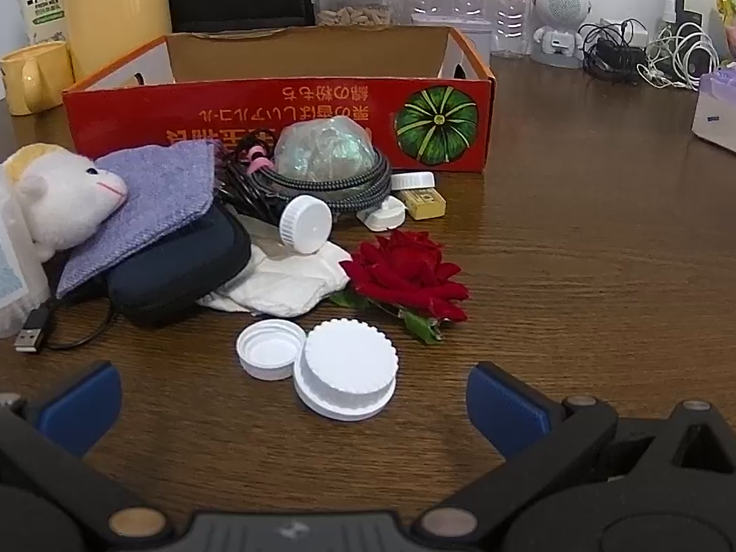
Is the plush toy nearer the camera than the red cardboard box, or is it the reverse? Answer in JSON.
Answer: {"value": "plush toy"}
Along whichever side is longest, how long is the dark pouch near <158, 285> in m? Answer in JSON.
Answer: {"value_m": 0.074}
